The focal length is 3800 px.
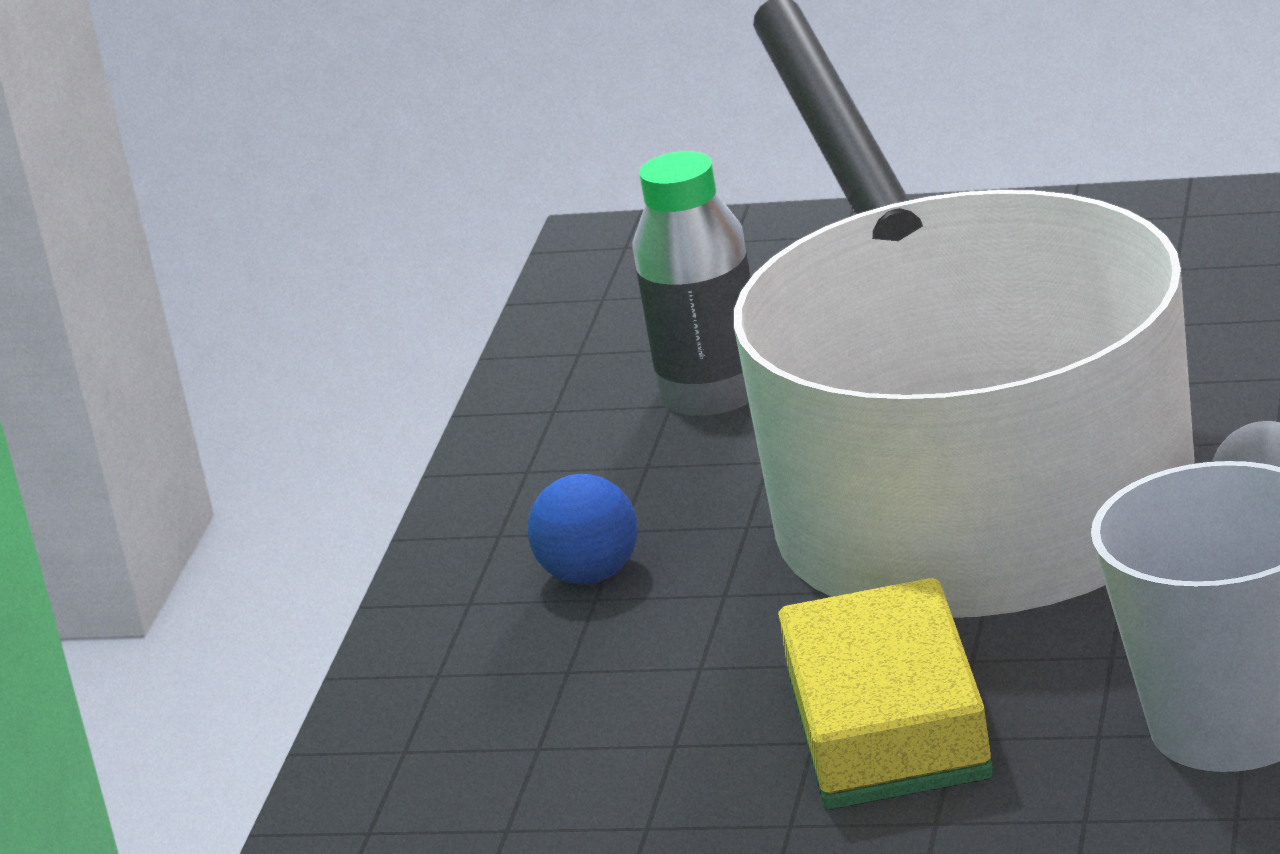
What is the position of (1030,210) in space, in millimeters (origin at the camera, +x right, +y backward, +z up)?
(155, -1506, 86)

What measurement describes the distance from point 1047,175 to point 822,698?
2.248m

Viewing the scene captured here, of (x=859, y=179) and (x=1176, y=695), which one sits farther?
(x=859, y=179)

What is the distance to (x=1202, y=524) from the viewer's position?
132.6 centimetres

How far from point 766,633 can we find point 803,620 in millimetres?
57

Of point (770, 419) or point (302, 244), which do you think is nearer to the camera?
point (770, 419)

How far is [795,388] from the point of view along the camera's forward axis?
1.397m

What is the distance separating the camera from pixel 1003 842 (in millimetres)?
1285

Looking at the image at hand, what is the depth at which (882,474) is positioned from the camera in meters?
1.392

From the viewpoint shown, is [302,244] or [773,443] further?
[302,244]

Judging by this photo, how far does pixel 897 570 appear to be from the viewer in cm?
141.2

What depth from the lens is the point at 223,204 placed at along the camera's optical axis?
3769 mm

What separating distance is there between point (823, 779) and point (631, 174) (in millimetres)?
2394

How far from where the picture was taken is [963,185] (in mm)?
3536

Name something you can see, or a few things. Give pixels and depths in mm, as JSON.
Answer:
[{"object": "pot", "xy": [950, 326], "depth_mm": 1538}, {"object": "bottle", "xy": [690, 284], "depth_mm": 1557}]

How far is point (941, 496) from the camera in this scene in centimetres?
138.9

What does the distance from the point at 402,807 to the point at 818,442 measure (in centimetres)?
20.4

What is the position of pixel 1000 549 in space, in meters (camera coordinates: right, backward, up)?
(0.133, -1.398, -0.045)
